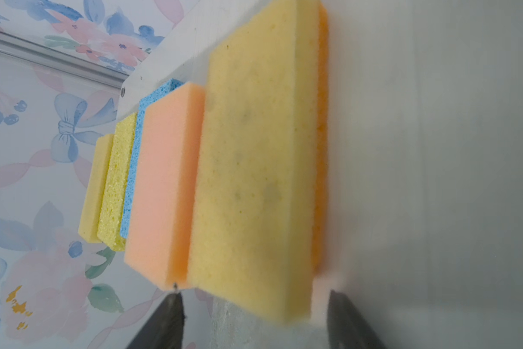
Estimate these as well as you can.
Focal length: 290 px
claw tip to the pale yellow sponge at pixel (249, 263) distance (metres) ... 0.016
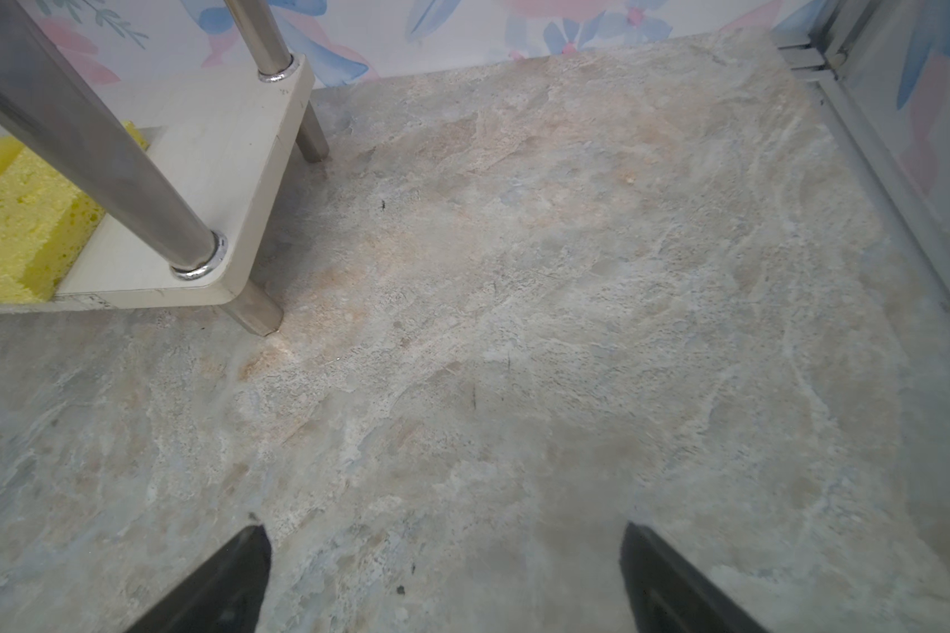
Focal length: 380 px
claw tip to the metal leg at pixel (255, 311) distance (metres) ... 0.191
